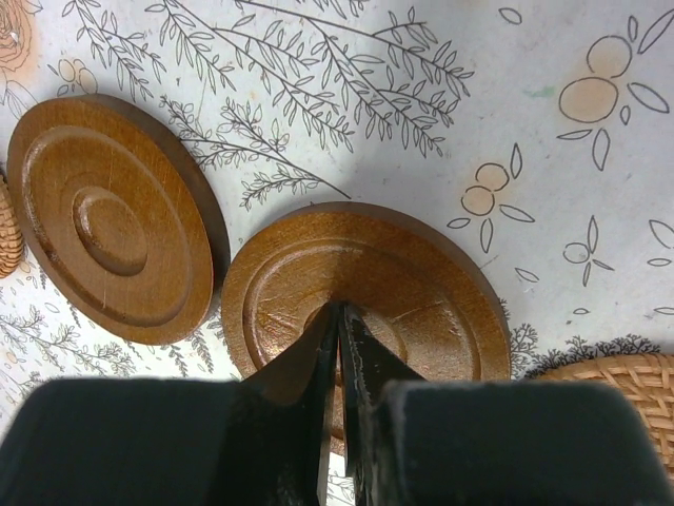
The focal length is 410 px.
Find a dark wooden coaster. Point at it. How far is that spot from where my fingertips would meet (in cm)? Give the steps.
Where the fingertips would meet: at (338, 309), depth ~ 14.9 cm
Dark wooden coaster: at (122, 224), depth ~ 17.4 cm
Forward = object depth - fingertip depth = 17.4 - 14.9 = 2.5 cm
Right of the fingertips ~ -9.2 cm
Down from the fingertips ~ -3.3 cm
Total distance = sqrt(forward**2 + right**2 + down**2) = sqrt(2.5**2 + (-9.2)**2 + (-3.3)**2) = 10.1 cm
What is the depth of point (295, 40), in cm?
12.1
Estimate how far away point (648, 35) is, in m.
0.09
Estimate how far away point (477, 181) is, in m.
0.12
